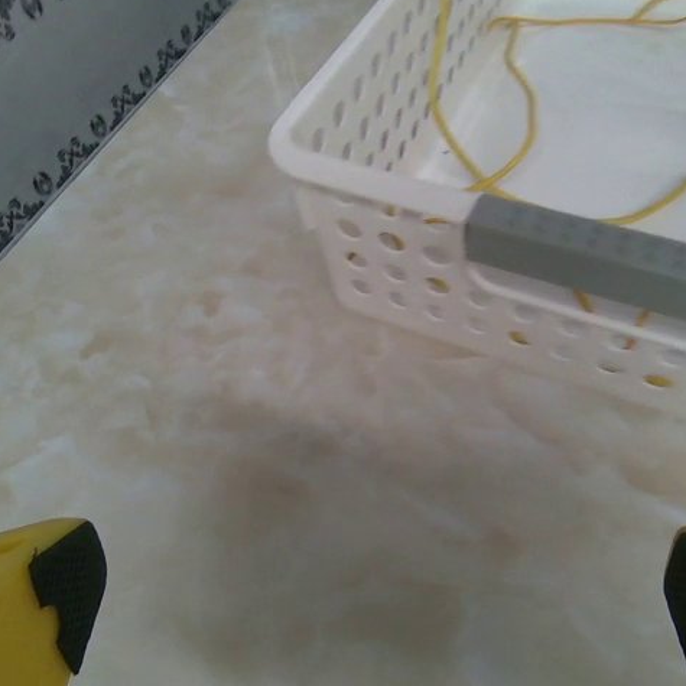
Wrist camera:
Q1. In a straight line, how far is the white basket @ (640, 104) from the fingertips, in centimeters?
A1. Around 28.0 centimeters.

